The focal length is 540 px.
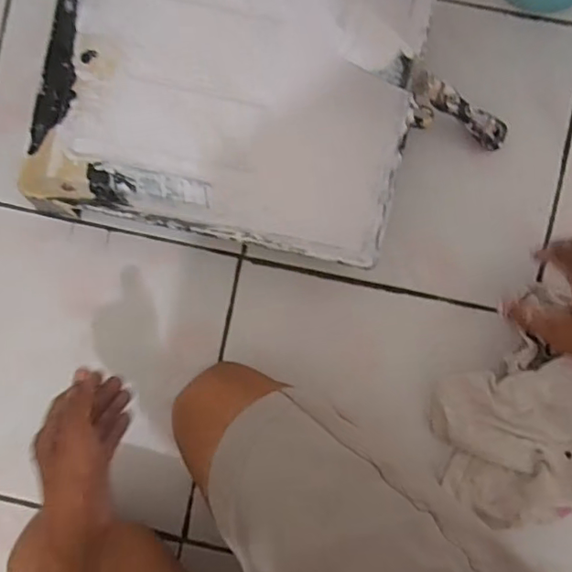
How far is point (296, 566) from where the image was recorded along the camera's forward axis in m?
0.396

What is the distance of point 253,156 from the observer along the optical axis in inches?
20.99

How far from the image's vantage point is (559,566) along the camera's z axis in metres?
0.566

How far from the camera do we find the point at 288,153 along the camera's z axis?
1.748 feet

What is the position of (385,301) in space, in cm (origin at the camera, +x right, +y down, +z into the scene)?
(10.7, 1.6, 58.8)

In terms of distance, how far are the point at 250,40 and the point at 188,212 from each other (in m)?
0.181

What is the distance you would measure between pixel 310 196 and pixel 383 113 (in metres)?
0.105

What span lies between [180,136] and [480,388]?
1.249ft

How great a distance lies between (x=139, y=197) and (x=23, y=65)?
0.212 metres

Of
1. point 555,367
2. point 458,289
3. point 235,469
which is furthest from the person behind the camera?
point 458,289

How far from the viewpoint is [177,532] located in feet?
1.927

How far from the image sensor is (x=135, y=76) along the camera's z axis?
0.529 metres

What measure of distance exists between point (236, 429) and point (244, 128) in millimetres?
283

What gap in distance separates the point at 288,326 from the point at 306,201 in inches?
5.41

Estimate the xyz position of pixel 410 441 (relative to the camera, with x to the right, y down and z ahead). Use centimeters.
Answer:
(12.9, 16.0, 57.5)

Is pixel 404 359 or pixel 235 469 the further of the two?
pixel 404 359

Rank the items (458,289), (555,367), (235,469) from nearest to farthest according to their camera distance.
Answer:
(235,469) → (555,367) → (458,289)

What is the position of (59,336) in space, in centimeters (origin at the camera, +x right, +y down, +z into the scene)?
(-24.6, 5.4, 59.1)

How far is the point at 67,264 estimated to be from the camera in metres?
0.584

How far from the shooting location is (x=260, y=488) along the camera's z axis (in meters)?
0.419

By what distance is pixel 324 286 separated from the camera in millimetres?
587

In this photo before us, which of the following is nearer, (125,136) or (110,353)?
(125,136)

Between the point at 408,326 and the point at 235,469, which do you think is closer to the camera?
the point at 235,469
